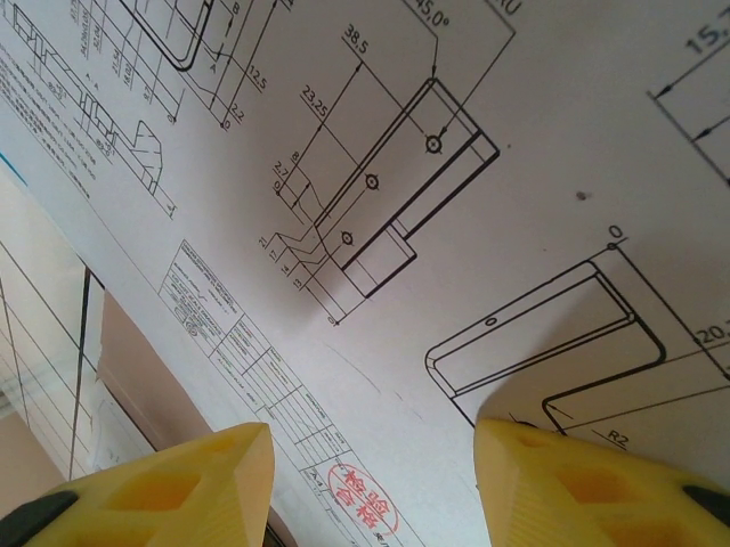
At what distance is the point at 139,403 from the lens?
23.1 cm

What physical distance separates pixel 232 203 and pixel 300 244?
22mm

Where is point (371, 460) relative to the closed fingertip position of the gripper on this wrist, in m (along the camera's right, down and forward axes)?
(0.000, 0.013, 0.024)

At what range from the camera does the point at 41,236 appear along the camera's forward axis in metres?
0.22

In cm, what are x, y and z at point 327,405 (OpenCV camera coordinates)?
(-1.0, 3.3, 11.8)

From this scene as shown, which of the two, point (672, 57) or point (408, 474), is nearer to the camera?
point (672, 57)

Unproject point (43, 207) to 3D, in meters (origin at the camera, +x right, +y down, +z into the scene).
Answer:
(-0.143, -0.031, 0.199)

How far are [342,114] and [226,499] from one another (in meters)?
0.06

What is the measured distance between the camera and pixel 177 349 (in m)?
0.17

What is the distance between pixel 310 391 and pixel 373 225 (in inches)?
2.23

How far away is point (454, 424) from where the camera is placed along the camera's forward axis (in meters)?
0.09

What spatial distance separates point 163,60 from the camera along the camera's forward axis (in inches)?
3.97

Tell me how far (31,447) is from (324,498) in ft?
2.49

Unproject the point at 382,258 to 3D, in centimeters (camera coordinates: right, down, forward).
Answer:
(0.3, -0.4, 8.6)

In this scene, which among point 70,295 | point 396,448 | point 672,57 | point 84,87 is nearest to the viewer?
point 672,57

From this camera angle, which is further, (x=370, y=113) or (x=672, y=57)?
(x=370, y=113)

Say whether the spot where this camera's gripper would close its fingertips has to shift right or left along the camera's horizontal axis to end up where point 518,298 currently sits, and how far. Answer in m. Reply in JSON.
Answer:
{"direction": "right", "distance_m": 0.022}

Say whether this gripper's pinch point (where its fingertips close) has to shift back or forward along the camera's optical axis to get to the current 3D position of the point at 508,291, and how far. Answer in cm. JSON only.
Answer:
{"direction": "back", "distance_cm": 2.1}

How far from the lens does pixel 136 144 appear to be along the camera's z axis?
0.406ft

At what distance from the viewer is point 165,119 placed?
4.32 inches

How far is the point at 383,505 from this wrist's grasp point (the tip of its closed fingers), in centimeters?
4.0

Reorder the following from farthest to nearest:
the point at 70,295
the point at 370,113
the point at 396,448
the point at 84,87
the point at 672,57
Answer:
the point at 70,295, the point at 84,87, the point at 396,448, the point at 370,113, the point at 672,57

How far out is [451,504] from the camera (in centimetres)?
10.4

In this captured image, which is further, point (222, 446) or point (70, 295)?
point (70, 295)

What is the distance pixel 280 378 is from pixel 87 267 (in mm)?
124

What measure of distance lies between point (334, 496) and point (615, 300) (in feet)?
0.35

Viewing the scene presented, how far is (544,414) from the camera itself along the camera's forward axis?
7.8cm
